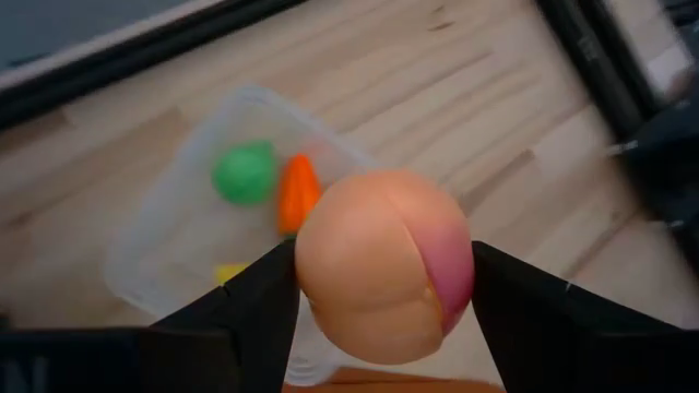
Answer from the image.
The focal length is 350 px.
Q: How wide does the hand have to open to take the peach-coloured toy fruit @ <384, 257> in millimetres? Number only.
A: 44
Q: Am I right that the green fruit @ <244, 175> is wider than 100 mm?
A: No.
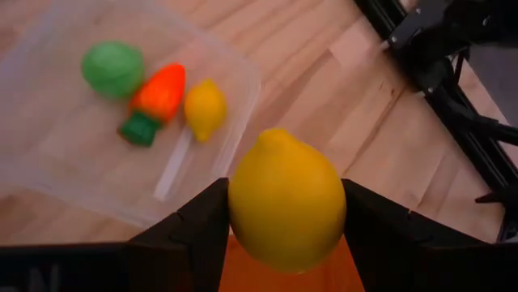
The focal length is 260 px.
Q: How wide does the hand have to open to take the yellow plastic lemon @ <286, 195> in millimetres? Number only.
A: 44
